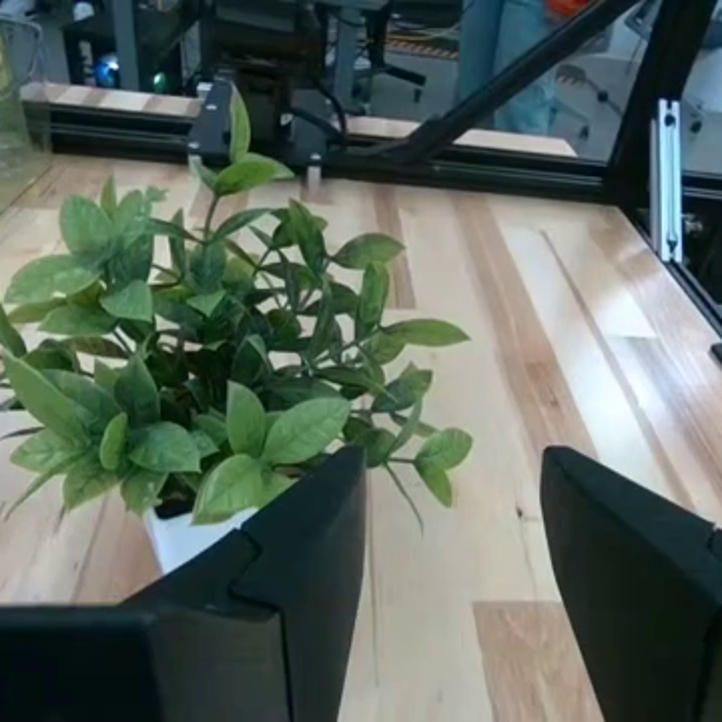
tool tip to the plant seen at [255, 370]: 4.1 in.
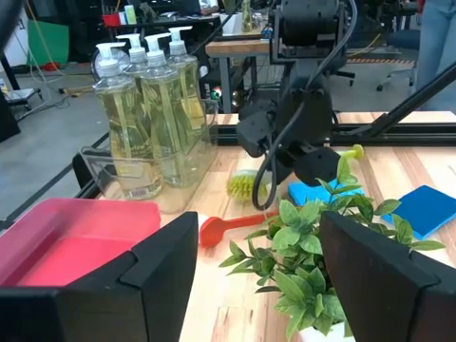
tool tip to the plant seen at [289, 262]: 5.1 in.
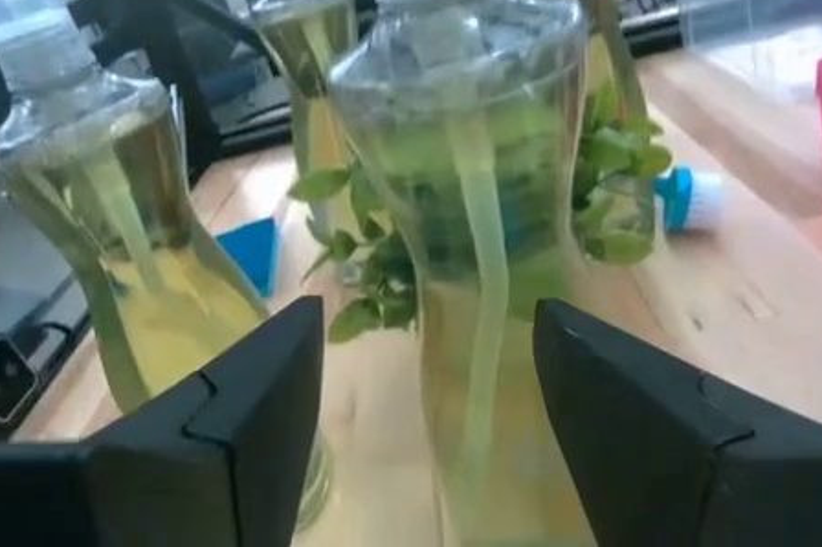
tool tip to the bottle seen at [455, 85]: 1.9 in.
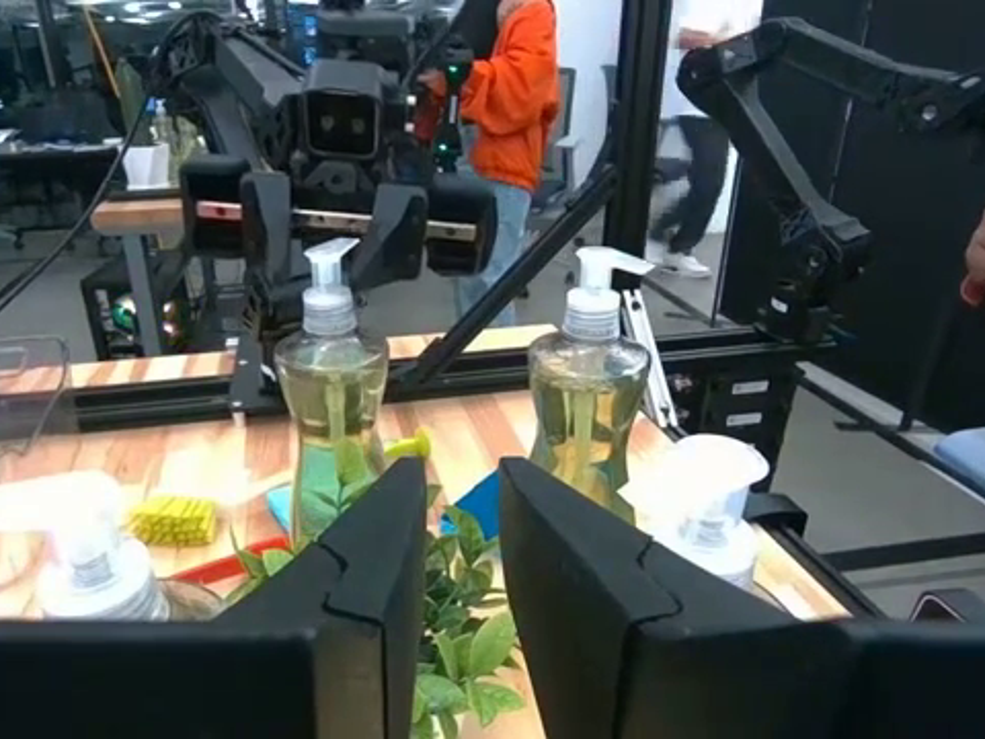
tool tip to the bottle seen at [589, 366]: 9.8 in.
